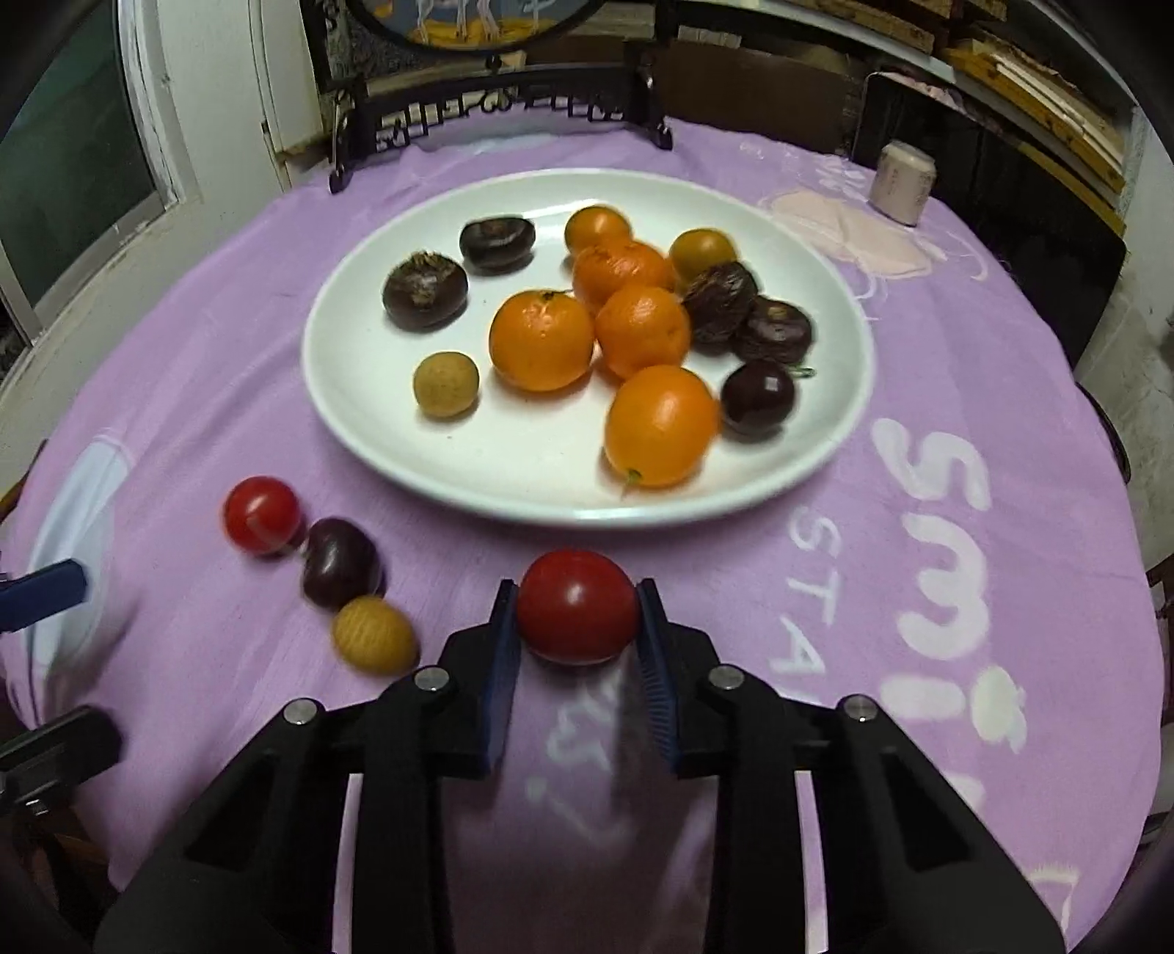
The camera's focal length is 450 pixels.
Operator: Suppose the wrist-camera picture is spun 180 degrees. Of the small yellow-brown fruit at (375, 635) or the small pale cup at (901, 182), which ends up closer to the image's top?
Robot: the small yellow-brown fruit
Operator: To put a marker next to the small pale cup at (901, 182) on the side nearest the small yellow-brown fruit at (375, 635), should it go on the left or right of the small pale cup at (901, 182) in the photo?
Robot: left
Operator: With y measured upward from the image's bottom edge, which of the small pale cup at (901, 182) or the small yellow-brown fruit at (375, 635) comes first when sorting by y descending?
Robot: the small pale cup
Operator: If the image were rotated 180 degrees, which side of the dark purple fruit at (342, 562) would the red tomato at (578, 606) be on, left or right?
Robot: left
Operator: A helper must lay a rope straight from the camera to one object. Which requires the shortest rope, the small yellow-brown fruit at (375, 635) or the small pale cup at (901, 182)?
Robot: the small yellow-brown fruit
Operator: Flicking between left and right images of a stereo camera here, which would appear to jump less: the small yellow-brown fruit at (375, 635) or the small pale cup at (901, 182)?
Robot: the small pale cup
